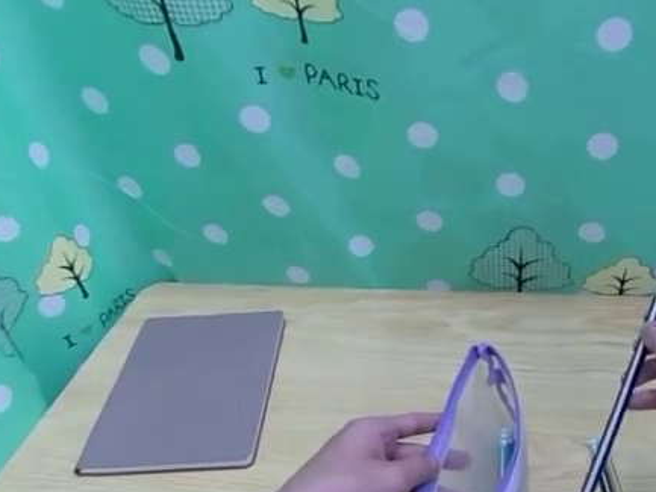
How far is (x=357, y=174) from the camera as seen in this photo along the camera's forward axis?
681mm

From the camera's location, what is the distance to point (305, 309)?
74.6 centimetres

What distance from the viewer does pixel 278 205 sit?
2.375 feet

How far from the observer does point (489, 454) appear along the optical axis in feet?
1.55

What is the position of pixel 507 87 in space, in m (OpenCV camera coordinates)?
(0.149, -0.145, 0.588)

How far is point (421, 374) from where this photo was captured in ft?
2.09

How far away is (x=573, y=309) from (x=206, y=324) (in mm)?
377

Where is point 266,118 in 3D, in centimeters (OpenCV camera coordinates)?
(-5.3, -12.5, 66.6)

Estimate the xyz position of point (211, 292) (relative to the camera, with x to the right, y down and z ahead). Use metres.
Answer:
(-0.127, 0.058, 0.802)

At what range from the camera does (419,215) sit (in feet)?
2.26

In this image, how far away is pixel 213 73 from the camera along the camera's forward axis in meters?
0.66

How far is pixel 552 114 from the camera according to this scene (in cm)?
59.1

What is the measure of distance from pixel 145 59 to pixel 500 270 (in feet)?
1.29

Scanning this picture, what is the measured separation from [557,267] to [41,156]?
0.51 meters

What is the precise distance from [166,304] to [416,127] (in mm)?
351

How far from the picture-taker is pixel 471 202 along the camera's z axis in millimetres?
670
